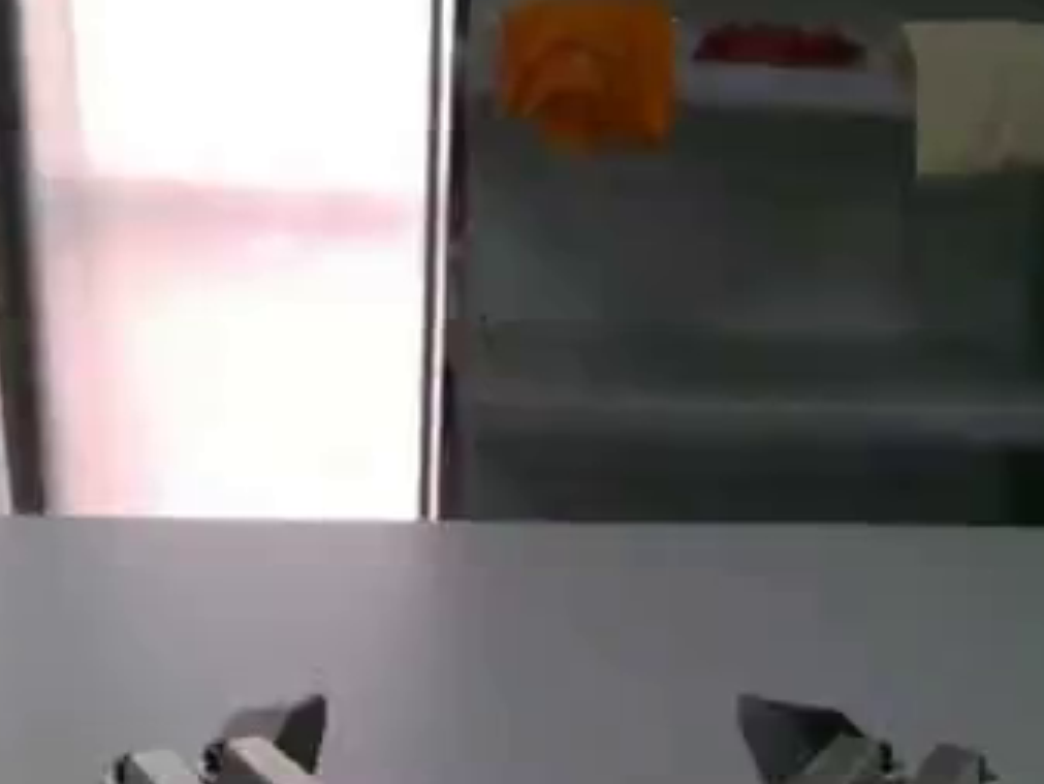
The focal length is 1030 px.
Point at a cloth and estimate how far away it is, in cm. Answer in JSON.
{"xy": [999, 69], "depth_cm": 108.9}
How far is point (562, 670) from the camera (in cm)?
45.8
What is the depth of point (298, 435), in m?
1.78
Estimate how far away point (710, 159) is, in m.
1.45
